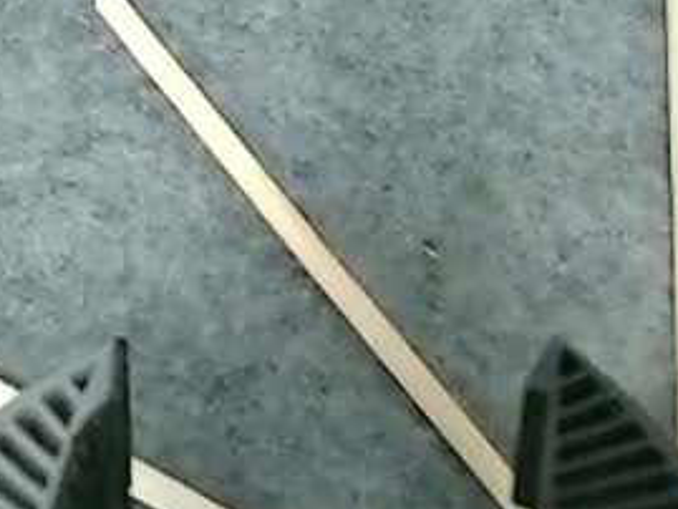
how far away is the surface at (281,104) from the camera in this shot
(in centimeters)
Approximately 24.6 centimeters
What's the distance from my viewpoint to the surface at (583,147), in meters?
Approximately 0.271 meters
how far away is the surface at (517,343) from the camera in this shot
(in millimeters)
Approximately 248 millimeters
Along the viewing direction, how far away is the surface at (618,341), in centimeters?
Approximately 25.8 centimeters
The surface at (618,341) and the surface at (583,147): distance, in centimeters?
Approximately 4.6 centimeters
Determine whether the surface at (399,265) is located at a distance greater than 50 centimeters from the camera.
No
